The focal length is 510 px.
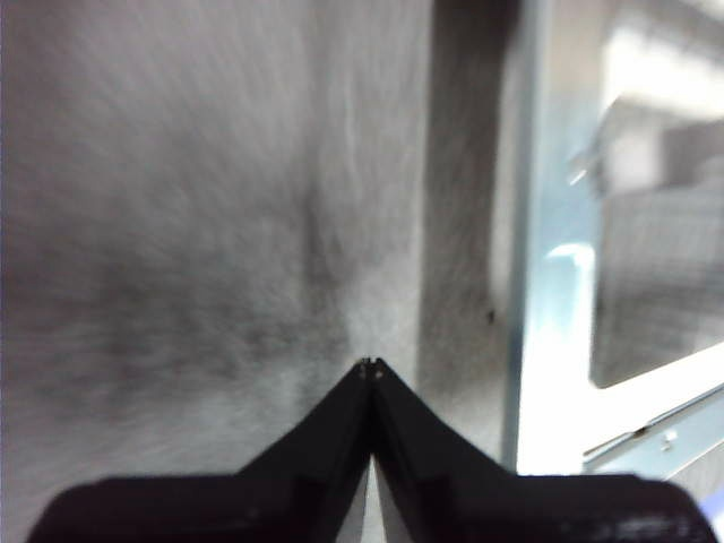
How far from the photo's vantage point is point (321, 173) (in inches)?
5.65

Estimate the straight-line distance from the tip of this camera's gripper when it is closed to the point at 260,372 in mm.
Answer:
35

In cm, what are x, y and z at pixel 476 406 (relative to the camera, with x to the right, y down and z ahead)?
(3.9, 5.0, 19.1)

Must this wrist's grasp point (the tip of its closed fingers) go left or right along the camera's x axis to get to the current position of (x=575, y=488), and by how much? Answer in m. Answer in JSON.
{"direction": "right", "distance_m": 0.021}

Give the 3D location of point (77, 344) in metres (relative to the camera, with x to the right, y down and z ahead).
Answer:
(-0.065, 0.016, 0.114)

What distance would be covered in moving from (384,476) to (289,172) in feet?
0.26

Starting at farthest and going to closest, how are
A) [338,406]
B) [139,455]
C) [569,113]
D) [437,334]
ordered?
[437,334]
[569,113]
[139,455]
[338,406]

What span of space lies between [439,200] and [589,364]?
7.8cm

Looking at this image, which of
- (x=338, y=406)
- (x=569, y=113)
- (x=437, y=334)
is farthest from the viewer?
(x=437, y=334)

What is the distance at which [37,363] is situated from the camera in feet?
0.36

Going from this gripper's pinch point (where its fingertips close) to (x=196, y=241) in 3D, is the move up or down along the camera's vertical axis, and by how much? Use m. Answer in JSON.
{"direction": "up", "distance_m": 0.037}

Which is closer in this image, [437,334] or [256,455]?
[256,455]

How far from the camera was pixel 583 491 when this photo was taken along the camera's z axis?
55 mm

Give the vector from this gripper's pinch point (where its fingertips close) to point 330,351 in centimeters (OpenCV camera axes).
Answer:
(-1.3, -0.6, 2.9)

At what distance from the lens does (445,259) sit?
0.572 ft

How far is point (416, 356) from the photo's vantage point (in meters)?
0.17

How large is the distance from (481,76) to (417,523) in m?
0.15

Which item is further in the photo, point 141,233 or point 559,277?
point 559,277

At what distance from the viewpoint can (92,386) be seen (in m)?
0.12

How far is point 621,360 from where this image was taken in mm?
194

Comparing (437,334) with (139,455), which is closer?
(139,455)

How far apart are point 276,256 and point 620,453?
13.4 cm

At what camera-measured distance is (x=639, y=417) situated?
18.6 cm

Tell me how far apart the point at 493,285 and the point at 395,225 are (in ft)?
0.17

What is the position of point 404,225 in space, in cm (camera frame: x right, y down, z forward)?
(1.1, -1.5, 16.3)

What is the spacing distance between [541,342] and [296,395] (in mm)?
73

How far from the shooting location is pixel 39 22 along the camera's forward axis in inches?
4.17
